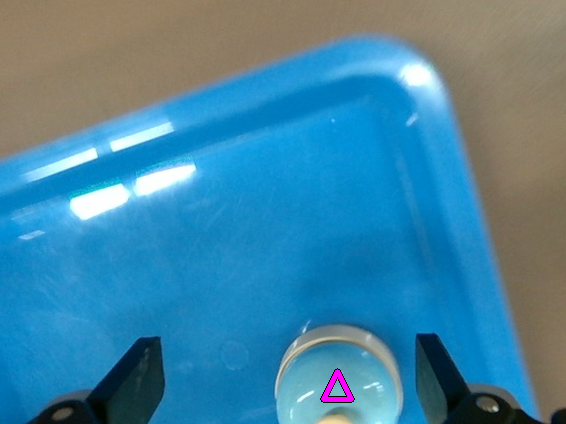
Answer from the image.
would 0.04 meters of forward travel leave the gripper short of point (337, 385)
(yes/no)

no

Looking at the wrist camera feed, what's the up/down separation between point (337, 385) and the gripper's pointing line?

0.034 meters down

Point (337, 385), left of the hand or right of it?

right

